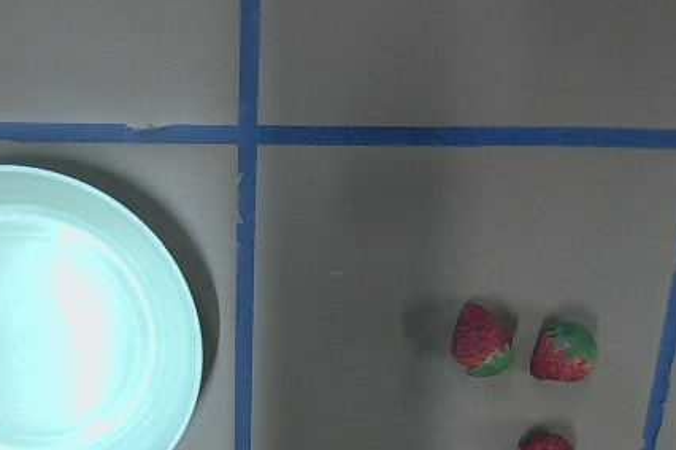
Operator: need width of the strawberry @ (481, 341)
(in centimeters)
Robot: 3.6 cm.
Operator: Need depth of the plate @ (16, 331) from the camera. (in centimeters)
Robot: 41.2 cm.
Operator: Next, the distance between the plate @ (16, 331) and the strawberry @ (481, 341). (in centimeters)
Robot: 25.2 cm.
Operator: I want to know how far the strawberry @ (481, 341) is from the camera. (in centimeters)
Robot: 38.7 cm.
